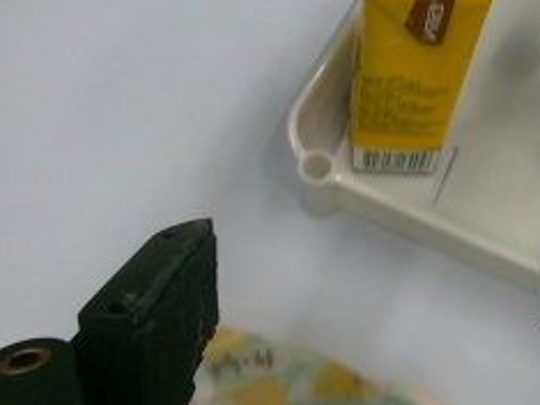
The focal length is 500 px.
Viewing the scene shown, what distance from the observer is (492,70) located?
0.875 feet

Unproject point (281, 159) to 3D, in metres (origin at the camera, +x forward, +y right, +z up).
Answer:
(0.257, 0.007, 0.022)

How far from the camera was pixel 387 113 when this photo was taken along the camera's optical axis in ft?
0.667

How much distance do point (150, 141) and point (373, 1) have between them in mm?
150

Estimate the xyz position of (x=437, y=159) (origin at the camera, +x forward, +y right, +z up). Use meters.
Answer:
(0.230, 0.080, 0.020)

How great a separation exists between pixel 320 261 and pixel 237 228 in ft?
0.141

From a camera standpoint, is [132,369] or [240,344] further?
[240,344]

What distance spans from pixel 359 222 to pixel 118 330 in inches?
7.11

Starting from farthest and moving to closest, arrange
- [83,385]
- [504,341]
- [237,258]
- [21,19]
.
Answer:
[21,19], [237,258], [504,341], [83,385]

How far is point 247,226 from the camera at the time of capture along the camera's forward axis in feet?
0.800

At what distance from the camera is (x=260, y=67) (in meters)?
0.284

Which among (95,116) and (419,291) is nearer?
(419,291)

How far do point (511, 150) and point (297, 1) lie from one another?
0.153m

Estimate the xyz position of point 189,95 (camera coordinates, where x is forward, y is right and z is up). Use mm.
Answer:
(281, -42, 58)

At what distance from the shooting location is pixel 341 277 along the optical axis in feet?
0.746

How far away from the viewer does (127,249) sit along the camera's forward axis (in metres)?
0.246

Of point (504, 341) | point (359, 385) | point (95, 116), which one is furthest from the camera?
point (95, 116)

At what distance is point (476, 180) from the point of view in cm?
23.9

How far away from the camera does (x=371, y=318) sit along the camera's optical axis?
8.55 inches

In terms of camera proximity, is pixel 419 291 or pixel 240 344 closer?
pixel 240 344

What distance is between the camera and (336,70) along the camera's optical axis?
0.246m

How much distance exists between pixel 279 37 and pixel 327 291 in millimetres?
151
